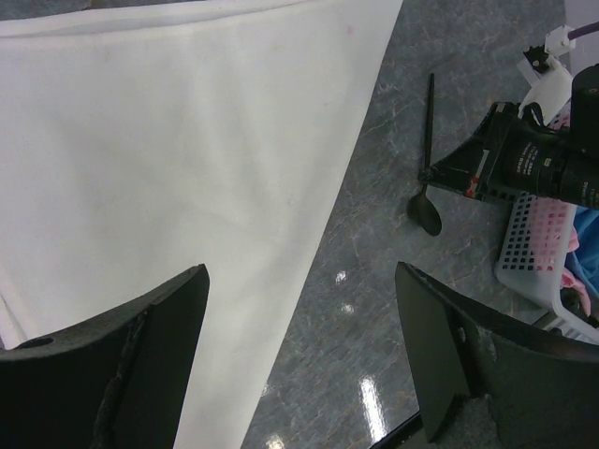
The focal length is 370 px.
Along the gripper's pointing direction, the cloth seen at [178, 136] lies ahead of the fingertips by 17.1cm.
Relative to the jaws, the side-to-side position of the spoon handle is 16.4cm to the right.
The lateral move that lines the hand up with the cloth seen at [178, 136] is 10.3cm to the left.
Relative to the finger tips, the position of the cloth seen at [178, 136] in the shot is higher.
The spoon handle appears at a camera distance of 46.3cm.
